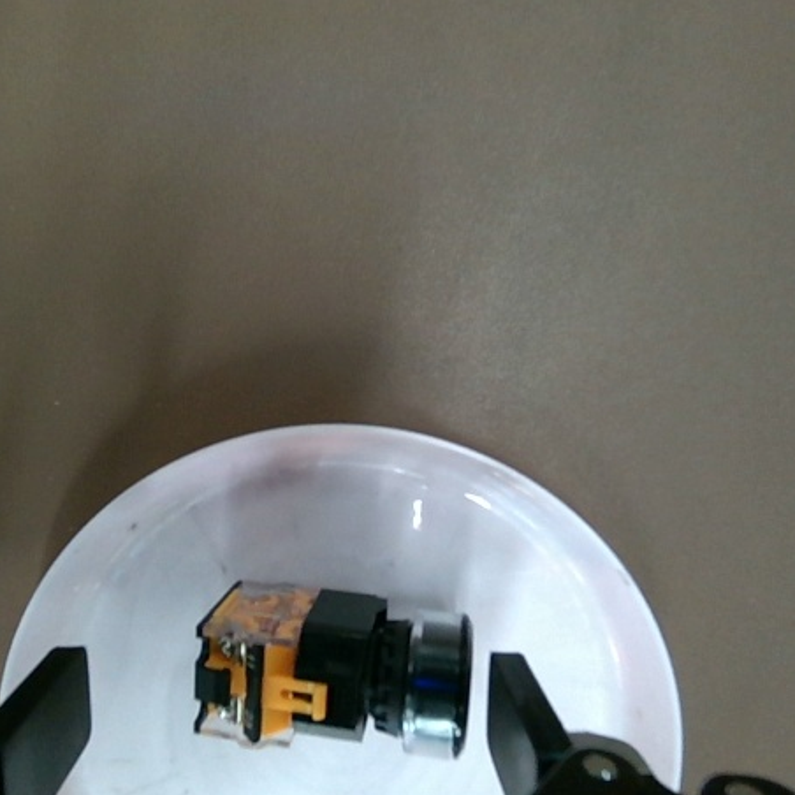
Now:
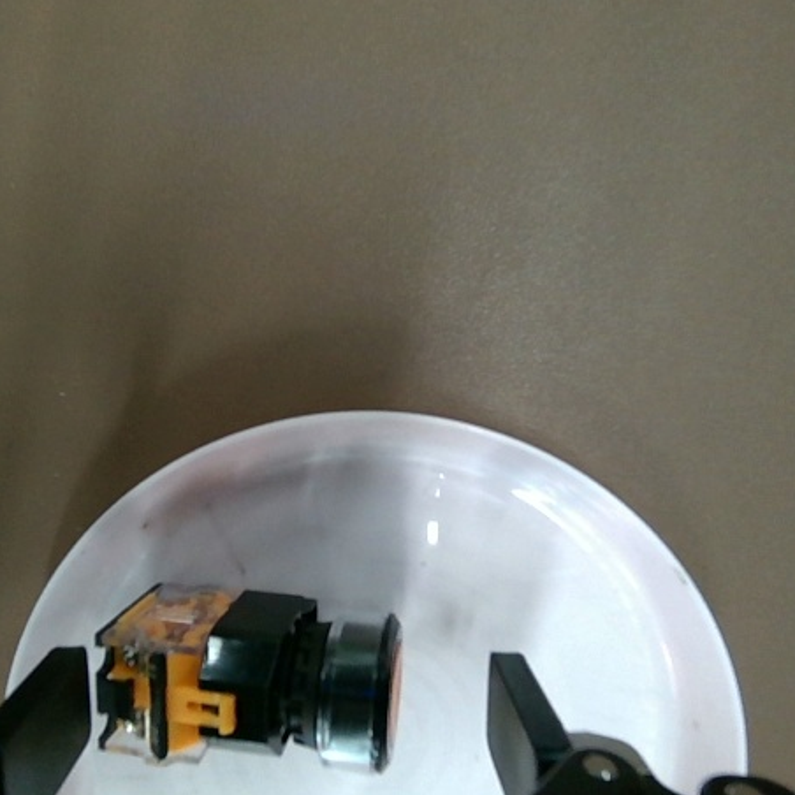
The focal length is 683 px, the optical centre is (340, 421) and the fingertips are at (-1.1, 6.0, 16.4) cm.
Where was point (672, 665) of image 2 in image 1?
[619, 661]
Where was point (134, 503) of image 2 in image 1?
[128, 503]
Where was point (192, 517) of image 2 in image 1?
[179, 519]
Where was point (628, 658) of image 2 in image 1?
[579, 653]
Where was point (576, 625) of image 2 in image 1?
[532, 621]
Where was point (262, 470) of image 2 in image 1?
[247, 475]
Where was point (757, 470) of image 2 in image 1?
[698, 481]
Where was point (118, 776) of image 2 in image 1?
[107, 759]
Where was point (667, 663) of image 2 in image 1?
[614, 659]
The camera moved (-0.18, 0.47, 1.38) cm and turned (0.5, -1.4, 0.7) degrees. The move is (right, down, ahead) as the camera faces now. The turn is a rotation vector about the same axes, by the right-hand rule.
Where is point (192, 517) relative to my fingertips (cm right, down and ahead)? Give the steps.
Match in image 1: (179, 519)
Lens distortion: small
Without the rotation = (179, 519) rotated by (-0.5, 1.4, -0.7) degrees = (198, 526)
Shift in y = 526 - 517 = 9 px, too small to triangulate
Depth by eye ~ 17.4 cm
Right of the camera = (x - centre x) * depth / focal length = (192 - 340) * 17.4 / 683 = -3.8 cm
Down from the camera = (y - centre y) * depth / focal length = (517 - 421) * 17.4 / 683 = 2.4 cm
From the fingertips = (right, down, depth) - fingertips = (-3.8, 2.4, 17.4) - (-1.1, 6.0, 16.4) = (-2.7, -3.6, 1.0) cm
Is that point where the fingertips would close? no
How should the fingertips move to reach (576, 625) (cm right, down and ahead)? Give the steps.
Match in image 1: (532, 621)
Lens distortion: small
Without the rotation = (532, 621) rotated by (-0.5, 1.4, -0.7) degrees = (553, 626)
Shift in x = 553 - 576 = -23 px
Pixels from centre = 553 - 340 = 213 px
Depth = (focal length * move right - pixels from centre * move ahead) / shift = (683 * (-0.18) - 213 * 1.38) / (-23) = (-122.94 - 293.94) / (-23) = -416.88 / (-23) = 18.1 cm
Right of the camera = (x - centre x) * depth / focal length = (576 - 340) * 18.1 / 683 = 6.3 cm
Down from the camera = (y - centre y) * depth / focal length = (625 - 421) * 18.1 / 683 = 5.4 cm
From the fingertips = (right, down, depth) - fingertips = (6.3, 5.4, 18.1) - (-1.1, 6.0, 16.4) = (7.4, -0.6, 1.7) cm
Is that point where the fingertips would close? no
